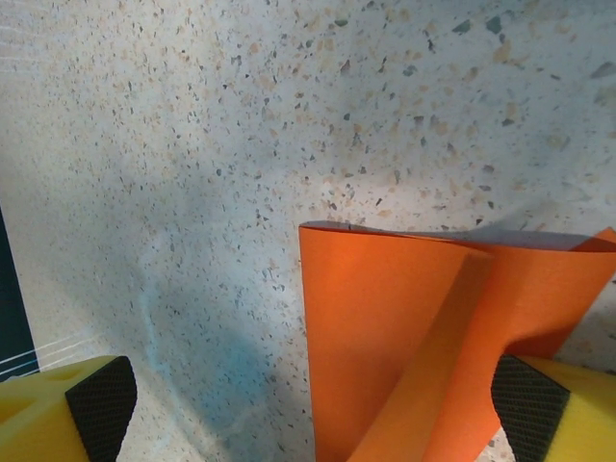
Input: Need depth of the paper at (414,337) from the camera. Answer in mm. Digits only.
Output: 106
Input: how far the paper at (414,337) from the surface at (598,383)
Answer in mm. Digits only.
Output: 43
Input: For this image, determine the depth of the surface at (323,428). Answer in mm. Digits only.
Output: 143
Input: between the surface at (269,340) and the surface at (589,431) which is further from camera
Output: surface at (269,340)
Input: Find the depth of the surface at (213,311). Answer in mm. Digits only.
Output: 183
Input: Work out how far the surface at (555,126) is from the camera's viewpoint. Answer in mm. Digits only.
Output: 75
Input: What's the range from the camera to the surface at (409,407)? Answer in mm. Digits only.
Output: 112
